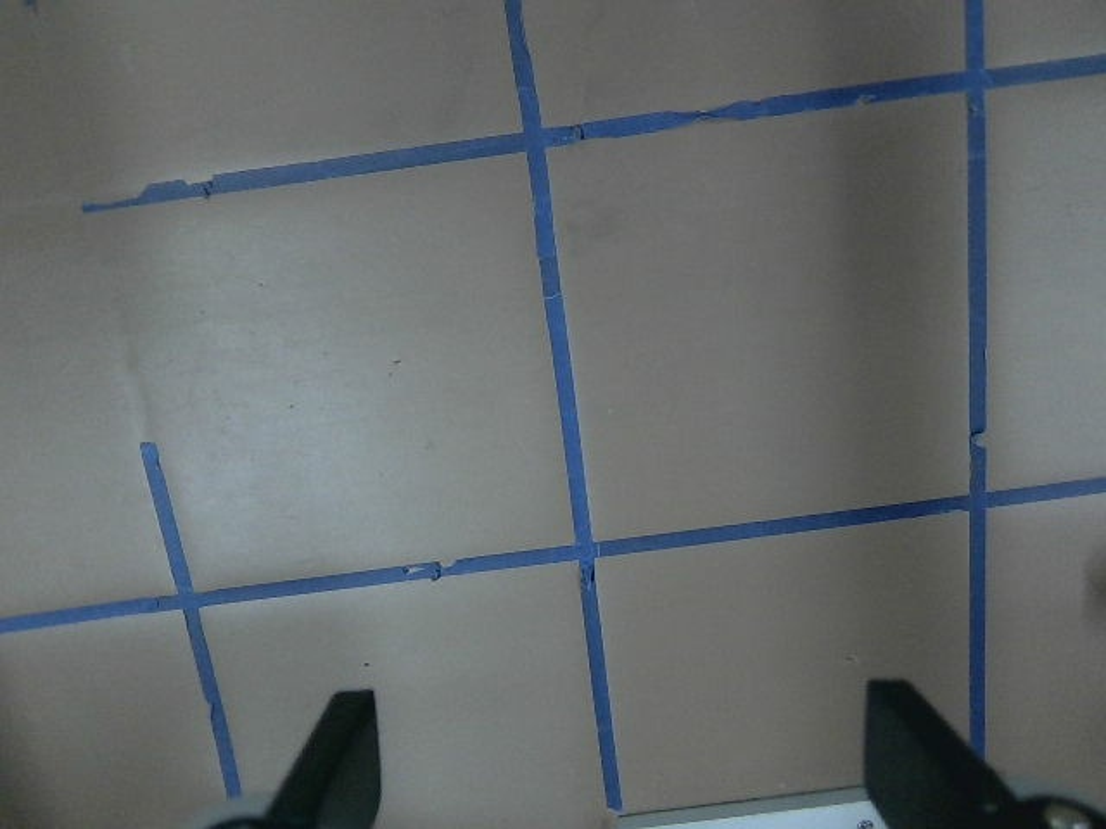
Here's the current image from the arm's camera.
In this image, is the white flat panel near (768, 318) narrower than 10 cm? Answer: no
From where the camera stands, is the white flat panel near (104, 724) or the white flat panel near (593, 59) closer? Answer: Looking at the white flat panel near (104, 724) and the white flat panel near (593, 59), what sits nearer the lens is the white flat panel near (593, 59).
